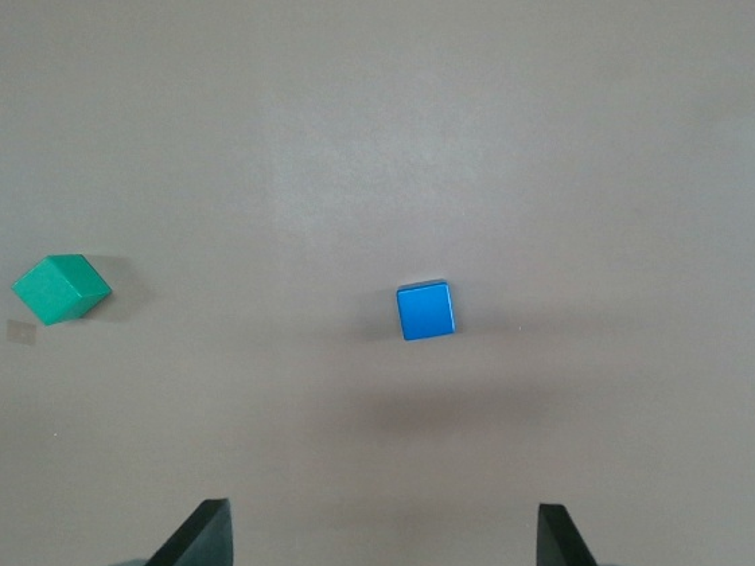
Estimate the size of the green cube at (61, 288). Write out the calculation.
Real size ≈ 6.5 cm
Opposite edges: (40, 262), (83, 315)
Apparent size = √((83 − 40)² + (315 − 262)²) = 68 px
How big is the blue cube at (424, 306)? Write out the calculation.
Real size ≈ 5.0 cm
Opposite edges: (421, 284), (430, 336)
Apparent size = √((430 − 421)² + (336 − 284)²) = 53 px
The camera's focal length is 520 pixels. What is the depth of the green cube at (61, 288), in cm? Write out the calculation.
Distance = focal length × real size ÷ apparent size = 520 × 6.5 ÷ 68 = 49.7 cm
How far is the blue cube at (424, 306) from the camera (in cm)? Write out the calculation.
Distance = focal length × real size ÷ apparent size = 520 × 5.0 ÷ 53 = 49.1 cm
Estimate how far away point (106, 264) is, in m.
0.535
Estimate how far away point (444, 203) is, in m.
0.524
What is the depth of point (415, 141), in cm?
51.4
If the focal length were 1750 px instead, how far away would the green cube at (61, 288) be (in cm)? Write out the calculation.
Distance = focal length × real size ÷ apparent size = 1750 × 6.5 ÷ 68 = 167.3 cm
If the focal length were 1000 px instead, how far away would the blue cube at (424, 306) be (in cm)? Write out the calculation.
Distance = focal length × real size ÷ apparent size = 1000 × 5.0 ÷ 53 = 94.3 cm
